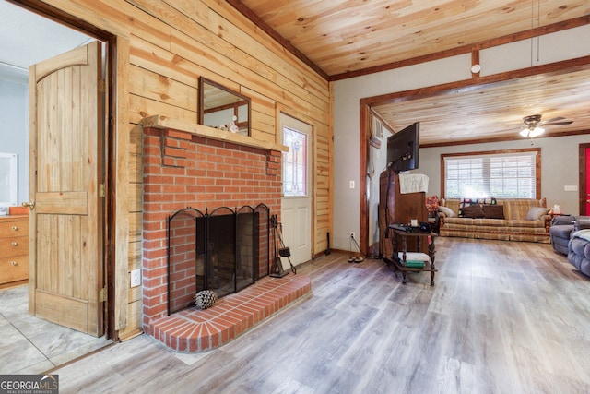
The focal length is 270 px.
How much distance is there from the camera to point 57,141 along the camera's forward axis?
1.99 m

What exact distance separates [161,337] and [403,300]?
2.04m

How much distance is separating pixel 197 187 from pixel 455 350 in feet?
6.96

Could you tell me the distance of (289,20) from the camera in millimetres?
3037

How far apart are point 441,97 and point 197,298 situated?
4.68 m

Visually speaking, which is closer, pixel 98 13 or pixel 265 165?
pixel 98 13

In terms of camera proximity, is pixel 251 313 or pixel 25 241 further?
pixel 25 241

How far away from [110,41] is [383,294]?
3.02 metres

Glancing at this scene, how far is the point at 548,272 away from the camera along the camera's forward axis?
3.49 m

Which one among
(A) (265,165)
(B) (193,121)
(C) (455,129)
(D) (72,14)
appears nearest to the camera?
(D) (72,14)

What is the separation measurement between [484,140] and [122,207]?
9.02 metres

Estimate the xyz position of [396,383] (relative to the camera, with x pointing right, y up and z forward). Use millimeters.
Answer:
(536, -980, 1434)

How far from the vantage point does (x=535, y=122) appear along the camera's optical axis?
17.4 feet

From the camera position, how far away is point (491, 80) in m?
3.41

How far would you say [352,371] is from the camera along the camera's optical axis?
1.53m

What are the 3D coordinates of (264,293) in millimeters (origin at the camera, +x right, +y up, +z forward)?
(-268, -839, 2361)

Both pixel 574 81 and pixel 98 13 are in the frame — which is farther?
pixel 574 81

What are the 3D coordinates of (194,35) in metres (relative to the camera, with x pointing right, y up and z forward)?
(-0.84, 1.34, 2.27)

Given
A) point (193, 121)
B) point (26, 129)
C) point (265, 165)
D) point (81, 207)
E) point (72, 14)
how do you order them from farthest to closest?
1. point (26, 129)
2. point (265, 165)
3. point (193, 121)
4. point (81, 207)
5. point (72, 14)

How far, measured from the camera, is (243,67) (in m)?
2.79

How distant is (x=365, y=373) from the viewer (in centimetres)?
152

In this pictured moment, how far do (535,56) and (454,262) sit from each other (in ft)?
9.18

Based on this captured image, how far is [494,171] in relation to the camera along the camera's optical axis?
25.4ft
